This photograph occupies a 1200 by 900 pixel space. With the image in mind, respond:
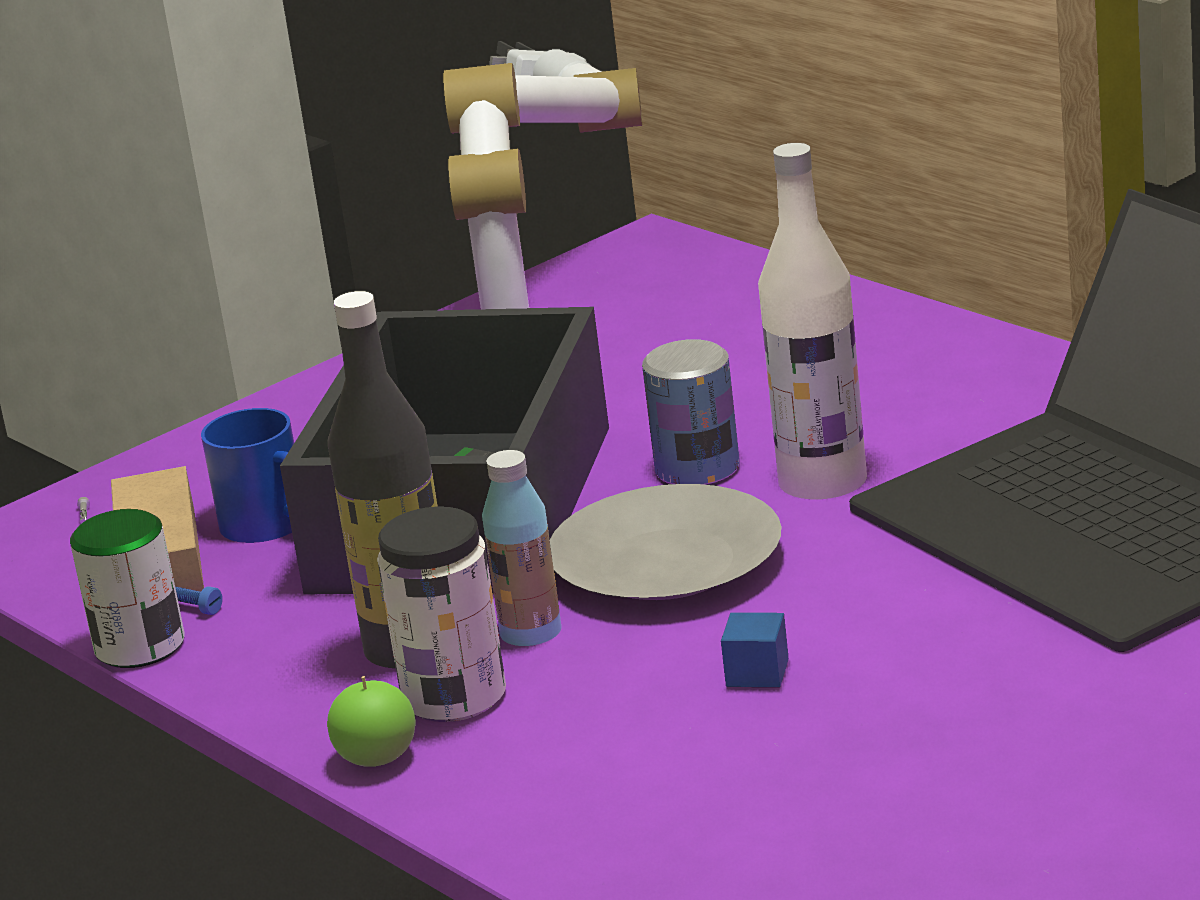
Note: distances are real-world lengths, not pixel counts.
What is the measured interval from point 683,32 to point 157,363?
1.203 meters

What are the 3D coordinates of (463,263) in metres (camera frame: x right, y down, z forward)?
(-0.253, -0.345, 5.571)

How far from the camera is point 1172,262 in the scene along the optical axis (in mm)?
2529

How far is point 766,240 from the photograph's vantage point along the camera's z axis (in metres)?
3.807

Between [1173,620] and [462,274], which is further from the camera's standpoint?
[462,274]

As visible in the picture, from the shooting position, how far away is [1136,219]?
256.8cm

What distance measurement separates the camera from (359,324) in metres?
2.259

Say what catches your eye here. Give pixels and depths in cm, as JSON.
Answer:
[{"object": "laptop", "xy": [1092, 461], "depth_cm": 251.4}, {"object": "mug", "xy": [249, 473], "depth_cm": 255.8}]

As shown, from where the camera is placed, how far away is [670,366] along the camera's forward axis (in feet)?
8.361

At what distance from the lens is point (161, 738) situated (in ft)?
13.659

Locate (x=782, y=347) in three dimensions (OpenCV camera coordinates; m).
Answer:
(0.151, -0.085, 2.484)

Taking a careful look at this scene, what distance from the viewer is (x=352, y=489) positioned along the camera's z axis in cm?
230.1

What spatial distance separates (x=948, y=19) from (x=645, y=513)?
43.35 inches

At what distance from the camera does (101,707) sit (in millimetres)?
4259

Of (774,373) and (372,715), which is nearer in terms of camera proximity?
(372,715)

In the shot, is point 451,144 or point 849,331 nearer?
point 849,331

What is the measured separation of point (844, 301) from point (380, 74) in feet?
13.889

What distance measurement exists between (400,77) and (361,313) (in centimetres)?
437.0
